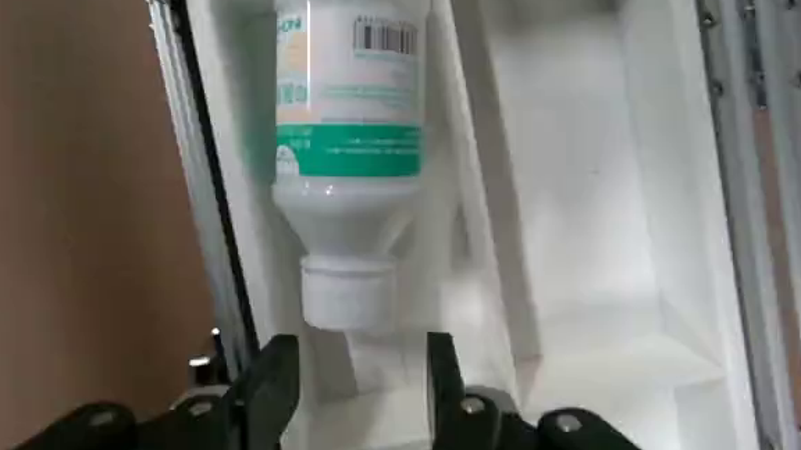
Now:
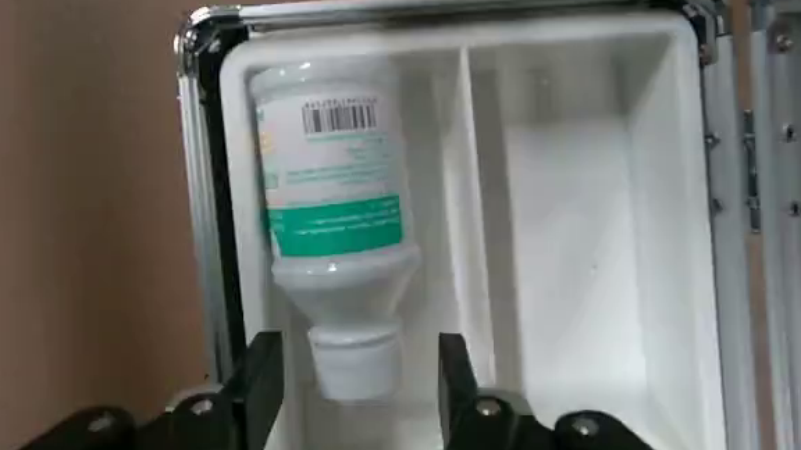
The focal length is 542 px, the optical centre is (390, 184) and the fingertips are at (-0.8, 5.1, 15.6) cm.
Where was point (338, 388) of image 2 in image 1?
[339, 316]
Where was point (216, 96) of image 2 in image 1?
[187, 23]
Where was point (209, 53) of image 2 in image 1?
out of view
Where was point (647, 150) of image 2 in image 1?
[640, 42]
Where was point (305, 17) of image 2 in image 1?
out of view
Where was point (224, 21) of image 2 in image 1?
out of view
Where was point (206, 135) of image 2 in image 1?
[185, 65]
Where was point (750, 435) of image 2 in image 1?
[770, 323]
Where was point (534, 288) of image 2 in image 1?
[536, 203]
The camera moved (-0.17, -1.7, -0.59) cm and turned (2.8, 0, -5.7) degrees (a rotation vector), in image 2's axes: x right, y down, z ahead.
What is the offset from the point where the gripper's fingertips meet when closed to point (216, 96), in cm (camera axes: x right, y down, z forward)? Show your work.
Match in image 1: (187, 23)
Lens distortion: small
With the camera's turn undone = (187, 23) rotated by (-2.8, 0, 5.7) degrees = (205, 32)
Shift in y = 32 - 96 = -64 px
Pixels from centre = 32 - 184 = -152 px
Depth = (focal length * move down - pixels from centre * move ahead) / shift = (542 * (-1.7) - (-152) * (-0.59)) / (-64) = (-921.4 - 89.68) / (-64) = -1011.08 / (-64) = 15.8 cm
Right of the camera = (x - centre x) * depth / focal length = (216 - 390) * 15.8 / 542 = -5.1 cm
Down from the camera = (y - centre y) * depth / focal length = (96 - 184) * 15.8 / 542 = -2.6 cm
Offset = (right, down, depth) - fingertips = (-5.1, -2.6, 15.8) - (-0.8, 5.1, 15.6) = (-4.3, -7.7, 0.2) cm
Between the fingers? no
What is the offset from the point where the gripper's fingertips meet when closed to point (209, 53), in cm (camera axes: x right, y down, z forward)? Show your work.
Match in image 1: out of view, so can't triangulate
Depth by eye ≈ 15.2 cm
Right of the camera = (x - centre x) * depth / focal length = (209 - 390) * 15.2 / 542 = -5.1 cm
Down from the camera = (y - centre y) * depth / focal length = (53 - 184) * 15.2 / 542 = -3.7 cm
Offset = (right, down, depth) - fingertips = (-5.1, -3.7, 15.2) - (-0.8, 5.1, 15.6) = (-4.3, -8.8, -0.4) cm
Between the fingers? no
